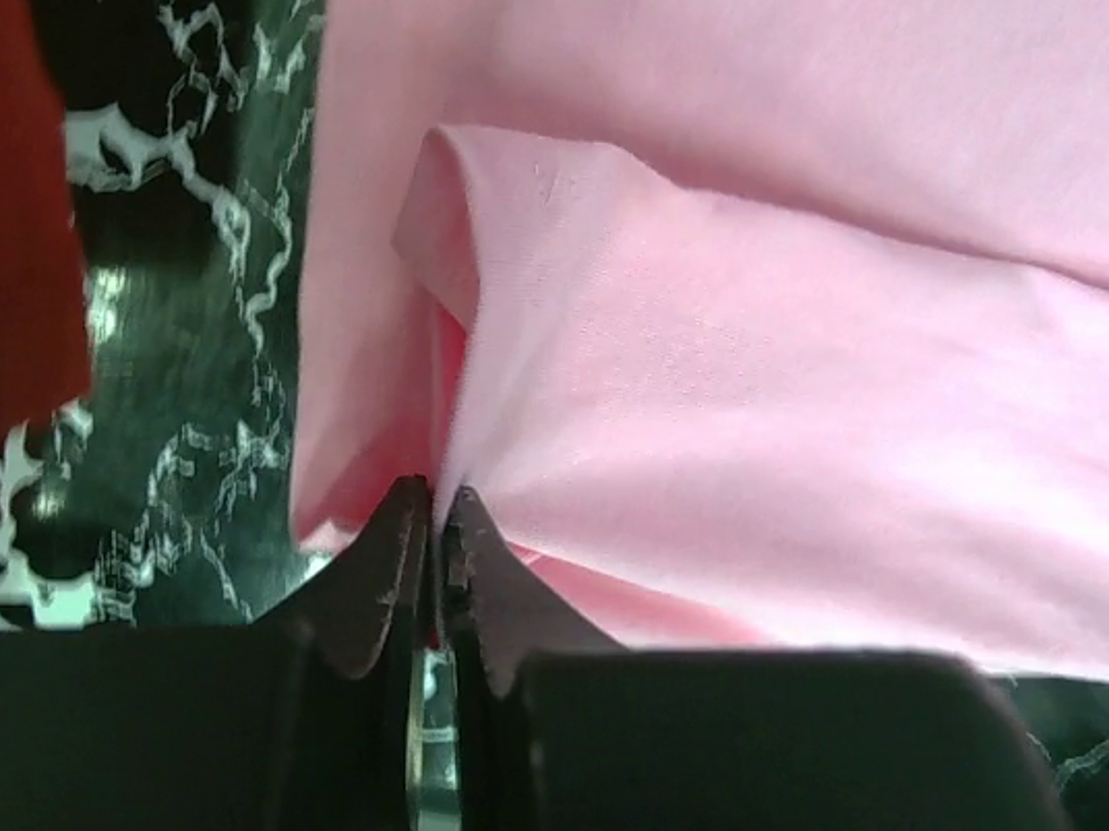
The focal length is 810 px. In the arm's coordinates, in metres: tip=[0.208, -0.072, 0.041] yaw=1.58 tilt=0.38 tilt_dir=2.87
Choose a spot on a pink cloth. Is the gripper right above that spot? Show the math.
Pink cloth: at (729, 280)
Spot straight below the gripper: (431, 457)
Offset right in the picture ≈ 0.058 m
Offset up in the picture ≈ 0.034 m
Picture right, in the arm's axes = (cos(yaw), sin(yaw)) = (cos(1.58), sin(1.58)) = (-0.009, 1.000)
Picture up, in the arm's axes = (-sin(yaw), cos(yaw)) = (-1.000, -0.009)
Move = offset right × picture right + offset up × picture up = 0.058 × (-0.009, 1.000) + 0.034 × (-1.000, -0.009) = (-0.035, 0.058) m
New position = tip + move = (0.208, -0.072) + (-0.035, 0.058) = (0.173, -0.014) m
Distance to move = √((-0.035)² + 0.058²) = 0.068 m
Lined up (within 0.02 m)? 0.068 ≥ 0.02, so no
